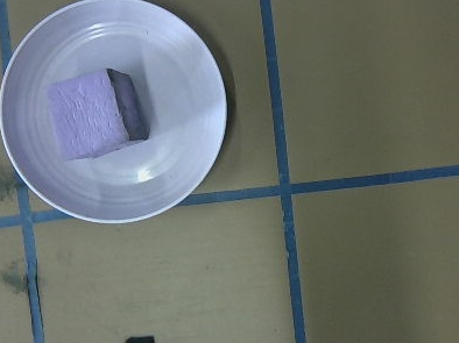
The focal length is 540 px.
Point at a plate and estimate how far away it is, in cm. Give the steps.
Location: (127, 35)
Edges: (32, 30), (193, 190)
Apparent span = sqrt((193 - 32)**2 + (190 - 30)**2) = 227 px
Actual span ~ 19.7 cm
Depth = focal length * actual span / apparent span = 540 * 19.7 / 227 = 46.9 cm
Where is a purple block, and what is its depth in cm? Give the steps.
Location: (93, 106)
Edges: (54, 126), (138, 102)
Apparent span = sqrt((138 - 54)**2 + (126 - 102)**2) = 87 px
Actual span ~ 7.5 cm
Depth = focal length * actual span / apparent span = 540 * 7.5 / 87 = 46.6 cm
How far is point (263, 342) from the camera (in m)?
0.499
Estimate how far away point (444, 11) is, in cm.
49.6
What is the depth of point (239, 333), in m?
0.499
